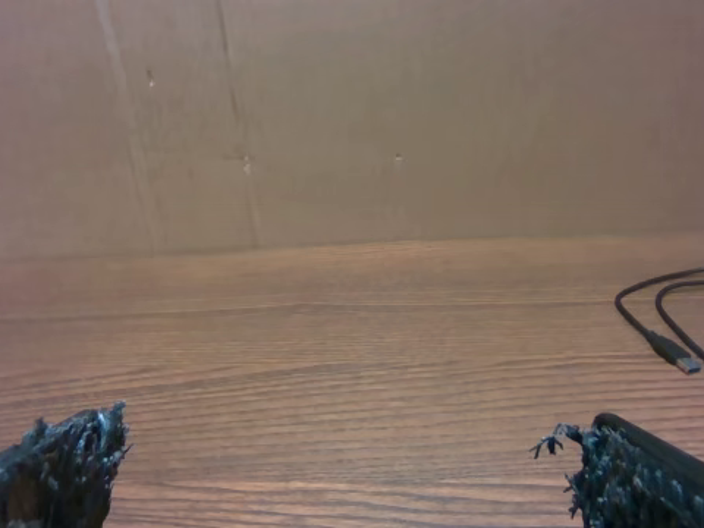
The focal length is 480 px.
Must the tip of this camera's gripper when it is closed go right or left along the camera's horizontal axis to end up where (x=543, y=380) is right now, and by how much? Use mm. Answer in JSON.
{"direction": "right", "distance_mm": 148}

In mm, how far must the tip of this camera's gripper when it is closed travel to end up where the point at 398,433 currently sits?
254

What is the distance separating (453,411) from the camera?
1.139 feet

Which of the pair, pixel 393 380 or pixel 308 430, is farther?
pixel 393 380

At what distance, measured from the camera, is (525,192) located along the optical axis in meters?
0.597

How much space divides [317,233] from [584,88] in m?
0.367

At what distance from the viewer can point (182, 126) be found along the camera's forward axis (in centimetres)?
59.1

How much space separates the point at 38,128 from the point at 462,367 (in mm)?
591

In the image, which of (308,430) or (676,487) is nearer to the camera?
(676,487)

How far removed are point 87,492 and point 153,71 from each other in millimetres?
584

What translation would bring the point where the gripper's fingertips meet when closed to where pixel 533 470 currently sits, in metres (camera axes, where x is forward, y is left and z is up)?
(0.201, -0.113, -0.095)

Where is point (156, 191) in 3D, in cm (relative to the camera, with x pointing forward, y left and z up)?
(62.7, 25.8, 9.6)

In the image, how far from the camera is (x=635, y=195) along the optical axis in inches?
23.23

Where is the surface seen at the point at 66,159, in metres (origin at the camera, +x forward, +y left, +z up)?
(0.617, 0.370, 0.136)

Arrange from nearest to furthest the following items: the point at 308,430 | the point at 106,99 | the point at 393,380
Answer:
the point at 308,430 → the point at 393,380 → the point at 106,99

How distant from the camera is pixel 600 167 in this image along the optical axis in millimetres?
578

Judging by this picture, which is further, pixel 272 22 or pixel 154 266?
pixel 154 266

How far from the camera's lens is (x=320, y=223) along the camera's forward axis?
2.072ft

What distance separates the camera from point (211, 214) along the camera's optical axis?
636mm

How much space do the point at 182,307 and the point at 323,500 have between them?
0.990ft

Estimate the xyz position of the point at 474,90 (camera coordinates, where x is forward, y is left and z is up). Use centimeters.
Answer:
(55.2, -14.3, 20.3)

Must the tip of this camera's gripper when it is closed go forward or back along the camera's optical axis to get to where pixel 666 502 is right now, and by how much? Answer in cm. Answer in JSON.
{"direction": "back", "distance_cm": 2.3}

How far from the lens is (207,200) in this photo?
628 millimetres

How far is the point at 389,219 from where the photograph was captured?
62.3 cm

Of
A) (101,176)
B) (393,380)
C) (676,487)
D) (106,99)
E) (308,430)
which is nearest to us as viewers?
(676,487)

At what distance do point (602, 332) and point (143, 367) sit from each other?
411mm

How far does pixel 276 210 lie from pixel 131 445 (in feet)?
1.162
